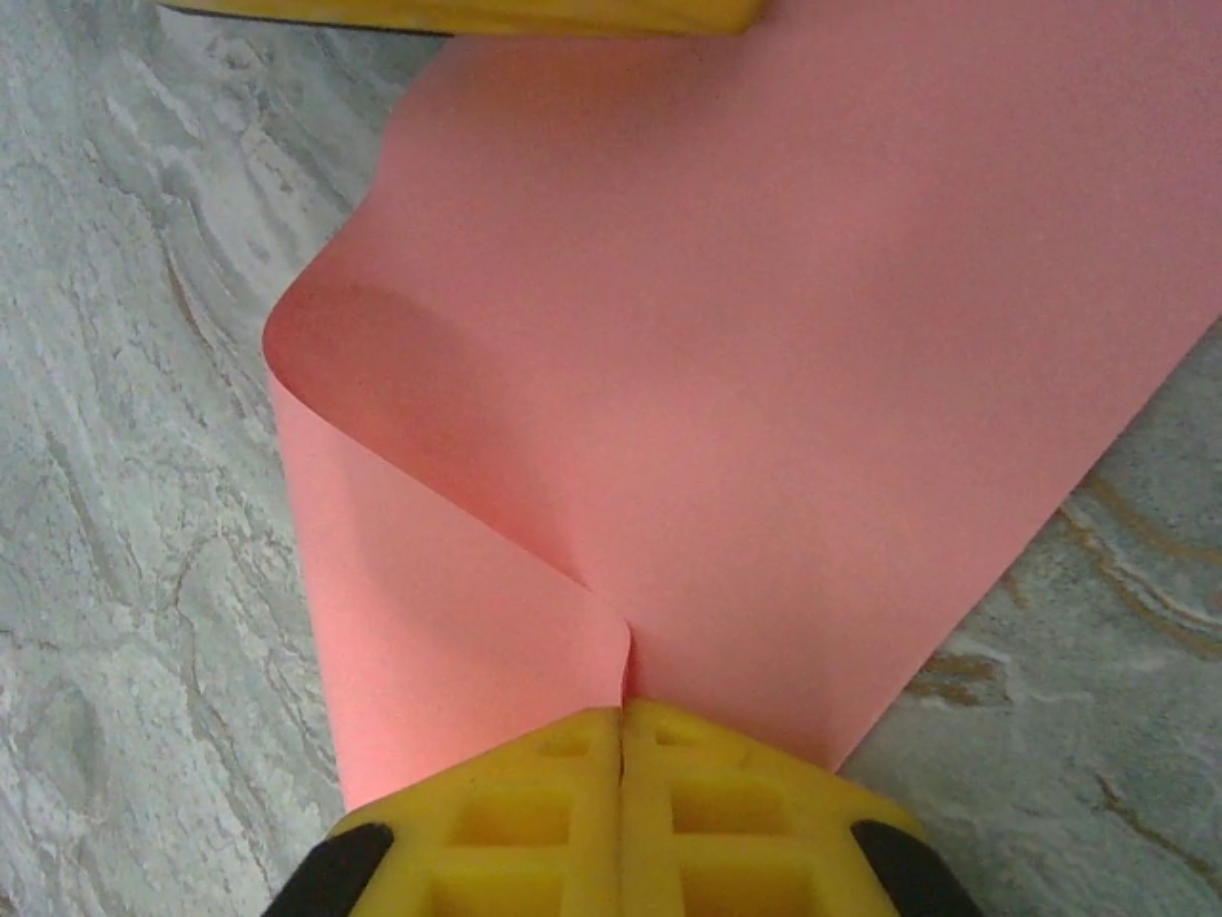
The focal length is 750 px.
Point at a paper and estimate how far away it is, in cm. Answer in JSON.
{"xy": [722, 344], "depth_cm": 8.8}
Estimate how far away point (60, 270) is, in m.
0.162
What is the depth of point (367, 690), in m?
0.115
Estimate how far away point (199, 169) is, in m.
0.137
